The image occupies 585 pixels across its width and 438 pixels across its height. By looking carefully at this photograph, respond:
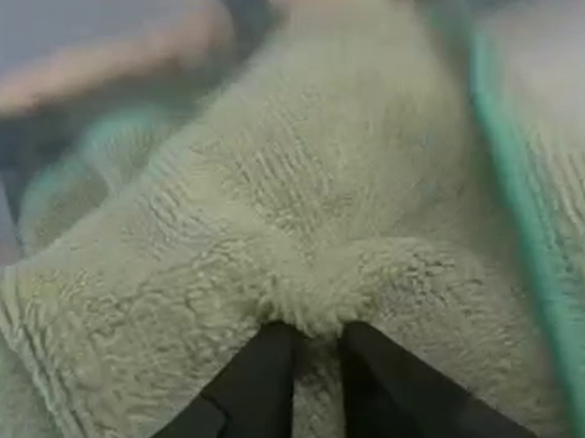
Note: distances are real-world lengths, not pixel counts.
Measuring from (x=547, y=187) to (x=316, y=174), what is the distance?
0.046 m

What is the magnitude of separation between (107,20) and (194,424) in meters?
0.256

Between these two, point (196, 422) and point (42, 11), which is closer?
point (196, 422)

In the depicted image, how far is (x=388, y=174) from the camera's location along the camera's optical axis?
0.128m

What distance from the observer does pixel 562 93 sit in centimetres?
26.0

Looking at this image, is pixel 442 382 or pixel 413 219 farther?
pixel 413 219

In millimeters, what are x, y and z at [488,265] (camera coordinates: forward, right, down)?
(120, 40, 9)

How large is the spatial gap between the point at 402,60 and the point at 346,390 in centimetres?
8.1

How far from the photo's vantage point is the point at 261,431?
0.064 metres

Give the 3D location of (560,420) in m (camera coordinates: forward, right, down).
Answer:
(0.110, 0.050, 0.038)

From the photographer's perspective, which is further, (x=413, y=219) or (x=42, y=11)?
(x=42, y=11)

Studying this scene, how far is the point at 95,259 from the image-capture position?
116 millimetres

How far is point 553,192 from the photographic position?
0.389 ft

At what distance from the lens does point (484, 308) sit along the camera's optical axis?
0.116 meters

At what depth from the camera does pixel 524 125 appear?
0.126 metres

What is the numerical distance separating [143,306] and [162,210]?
0.83 inches

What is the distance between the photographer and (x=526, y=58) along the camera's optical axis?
263 mm

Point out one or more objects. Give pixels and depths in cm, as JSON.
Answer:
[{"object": "pale sage green towel", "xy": [230, 245], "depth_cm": 11.4}, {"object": "small raised pucker", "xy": [310, 288], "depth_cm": 11.1}]
